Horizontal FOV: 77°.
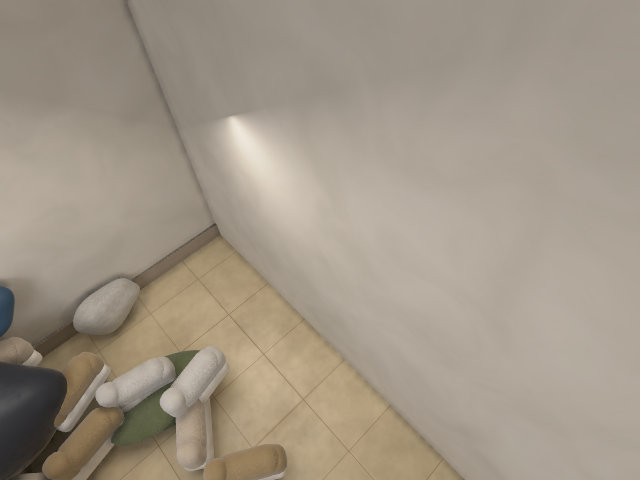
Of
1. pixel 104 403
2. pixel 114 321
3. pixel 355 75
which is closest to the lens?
pixel 355 75

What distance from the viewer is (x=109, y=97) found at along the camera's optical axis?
74.98 inches

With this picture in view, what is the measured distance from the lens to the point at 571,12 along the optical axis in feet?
1.77

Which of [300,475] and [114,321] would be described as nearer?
[300,475]

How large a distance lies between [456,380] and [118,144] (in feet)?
6.41

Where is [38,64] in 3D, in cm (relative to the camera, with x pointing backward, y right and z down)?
(-162.8, -114.7, -71.5)

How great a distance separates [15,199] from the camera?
1.88 m

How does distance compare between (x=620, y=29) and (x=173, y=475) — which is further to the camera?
(x=173, y=475)

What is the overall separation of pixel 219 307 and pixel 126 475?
1.06 meters

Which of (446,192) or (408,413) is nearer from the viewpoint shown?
(446,192)

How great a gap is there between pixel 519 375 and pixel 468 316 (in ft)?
0.72

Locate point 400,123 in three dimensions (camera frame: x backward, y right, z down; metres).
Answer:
(-0.910, 0.183, -0.265)

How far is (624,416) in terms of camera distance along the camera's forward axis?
3.041 feet

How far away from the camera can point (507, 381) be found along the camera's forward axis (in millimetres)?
1221

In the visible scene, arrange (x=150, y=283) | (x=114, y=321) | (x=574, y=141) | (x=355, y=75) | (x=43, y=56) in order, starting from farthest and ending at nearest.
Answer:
(x=150, y=283), (x=114, y=321), (x=43, y=56), (x=355, y=75), (x=574, y=141)

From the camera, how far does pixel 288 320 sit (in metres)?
2.67

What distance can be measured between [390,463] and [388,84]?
6.716ft

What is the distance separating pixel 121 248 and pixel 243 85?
5.306 feet

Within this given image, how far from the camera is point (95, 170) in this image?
6.813 feet

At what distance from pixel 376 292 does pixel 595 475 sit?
2.794ft

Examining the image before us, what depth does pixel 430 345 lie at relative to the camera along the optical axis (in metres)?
1.48

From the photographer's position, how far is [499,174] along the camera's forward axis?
0.79 m

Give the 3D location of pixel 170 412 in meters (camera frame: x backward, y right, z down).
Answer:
(-2.014, -0.754, 0.870)
